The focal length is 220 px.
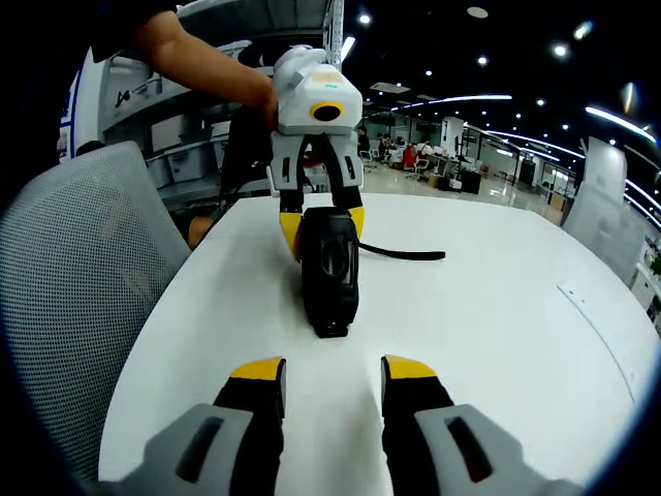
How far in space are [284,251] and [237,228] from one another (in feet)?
0.41

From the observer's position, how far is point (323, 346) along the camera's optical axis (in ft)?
0.54

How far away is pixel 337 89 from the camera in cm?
14.0

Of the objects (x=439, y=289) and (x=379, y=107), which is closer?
(x=439, y=289)

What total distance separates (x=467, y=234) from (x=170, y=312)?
481mm

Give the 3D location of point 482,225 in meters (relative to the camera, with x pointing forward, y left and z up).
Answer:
(0.414, -0.338, 0.067)

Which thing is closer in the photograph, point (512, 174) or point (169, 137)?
point (169, 137)

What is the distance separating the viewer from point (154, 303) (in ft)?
0.65

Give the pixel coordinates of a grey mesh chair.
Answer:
(88, 258)

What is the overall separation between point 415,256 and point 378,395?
0.646 feet

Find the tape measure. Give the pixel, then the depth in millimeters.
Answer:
(331, 267), 161 millimeters

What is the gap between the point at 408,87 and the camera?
4.03m

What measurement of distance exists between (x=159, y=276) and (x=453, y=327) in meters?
0.35

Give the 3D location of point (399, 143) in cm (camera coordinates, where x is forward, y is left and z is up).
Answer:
(537.8, -180.4, 313.9)

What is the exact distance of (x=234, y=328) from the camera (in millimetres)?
172

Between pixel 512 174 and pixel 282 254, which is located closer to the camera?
pixel 282 254

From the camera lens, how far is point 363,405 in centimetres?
12.0

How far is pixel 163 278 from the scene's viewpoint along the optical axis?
22.4 cm

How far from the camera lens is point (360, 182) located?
0.706 ft
